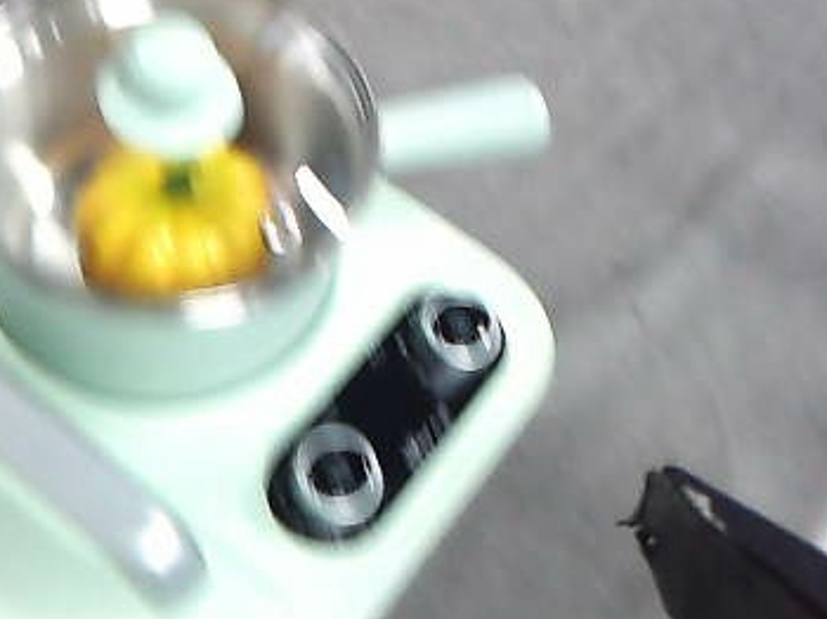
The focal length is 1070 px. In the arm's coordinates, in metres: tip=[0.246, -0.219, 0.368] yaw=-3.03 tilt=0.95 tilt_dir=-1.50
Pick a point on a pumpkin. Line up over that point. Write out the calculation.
Pumpkin: pixel (171, 220)
Going straight down, the gripper lands: below the image
Error right in the image: about -0.029 m
Error up in the image: about 0.193 m
Image right, in the arm's axes = (cos(yaw), sin(yaw)) = (cos(-3.03), sin(-3.03)) = (-0.994, -0.111)
Image up, in the arm's axes = (-sin(yaw), cos(yaw)) = (0.111, -0.994)
Move = error right * image right + error up * image up = -0.029 * (-0.994, -0.111) + 0.193 * (0.111, -0.994) = (0.050, -0.189) m
New position = tip + move = (0.246, -0.219) + (0.050, -0.189) = (0.296, -0.408) m
Length of the move = sqrt(0.050^2 + (-0.189)^2) = 0.196 m
Lined up before moving (within 0.02 m)? 0.196 >= 0.02, so no
